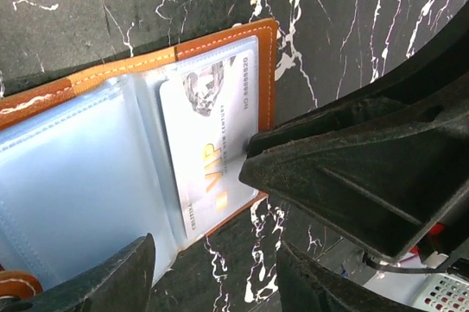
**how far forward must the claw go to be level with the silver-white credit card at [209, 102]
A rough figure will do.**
The silver-white credit card at [209, 102]: 5 cm.

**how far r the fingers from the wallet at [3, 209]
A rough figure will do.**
That's about 8 cm.

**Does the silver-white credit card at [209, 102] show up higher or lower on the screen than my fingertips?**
In the camera image, the silver-white credit card at [209, 102] appears higher than the fingertips.

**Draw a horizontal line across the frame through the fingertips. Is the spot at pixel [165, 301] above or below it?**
In the frame, the spot at pixel [165, 301] is below the fingertips.

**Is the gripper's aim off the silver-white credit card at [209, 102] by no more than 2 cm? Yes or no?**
No

